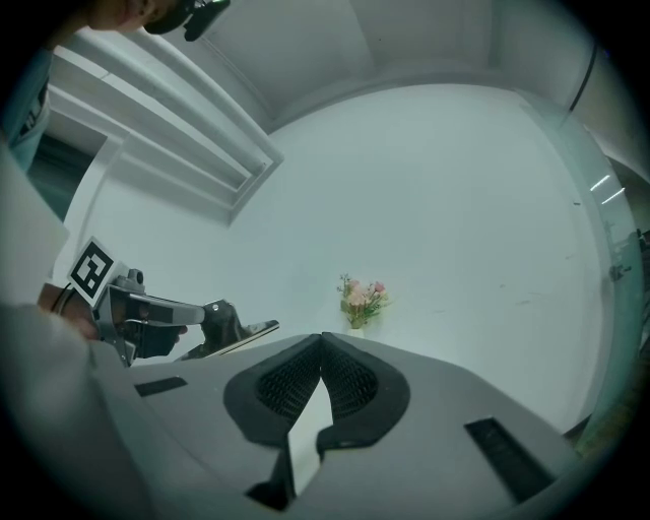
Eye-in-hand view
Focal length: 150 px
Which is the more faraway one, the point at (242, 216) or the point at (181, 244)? It's the point at (242, 216).
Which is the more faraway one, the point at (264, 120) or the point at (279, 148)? It's the point at (264, 120).
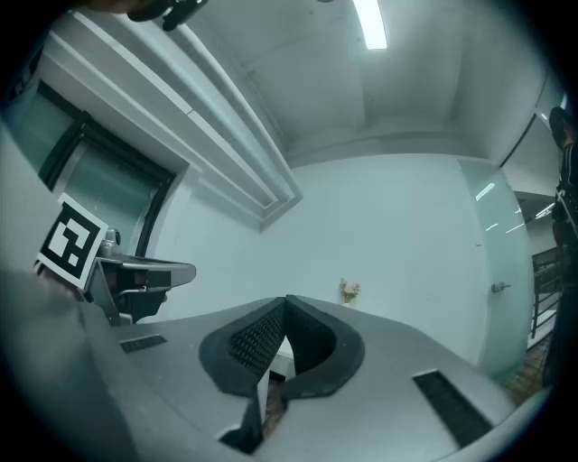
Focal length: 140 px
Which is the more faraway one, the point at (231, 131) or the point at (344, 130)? It's the point at (344, 130).
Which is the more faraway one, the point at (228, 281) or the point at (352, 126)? It's the point at (352, 126).
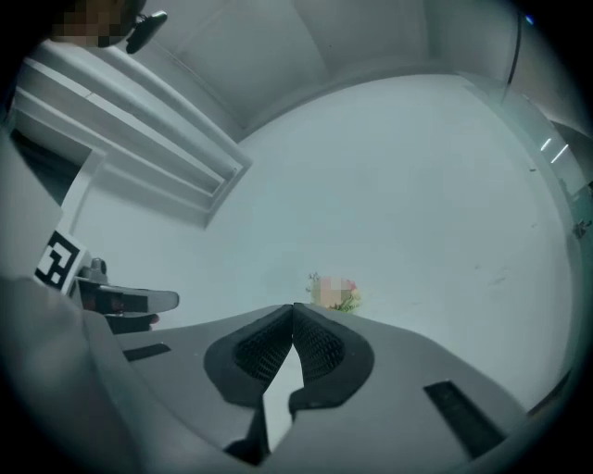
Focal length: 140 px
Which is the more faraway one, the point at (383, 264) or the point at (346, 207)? It's the point at (346, 207).
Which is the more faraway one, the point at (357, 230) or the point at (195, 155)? It's the point at (195, 155).
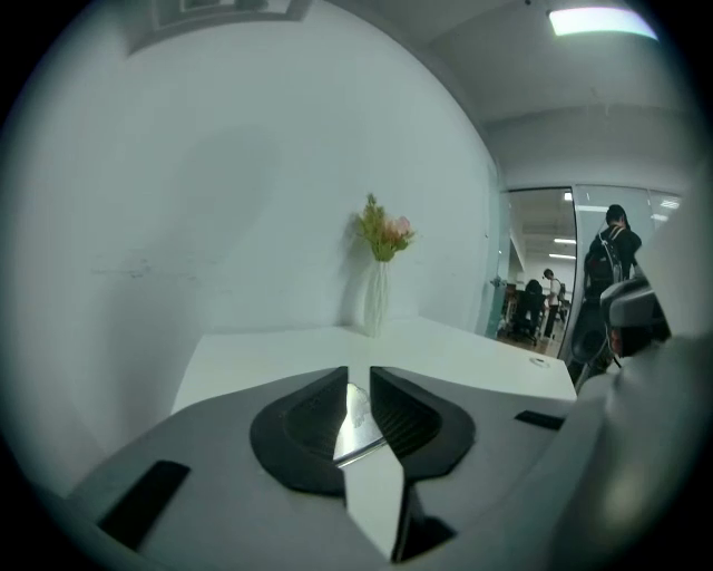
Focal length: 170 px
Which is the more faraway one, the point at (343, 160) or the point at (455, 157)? It's the point at (455, 157).
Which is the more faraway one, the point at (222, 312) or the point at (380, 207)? It's the point at (380, 207).
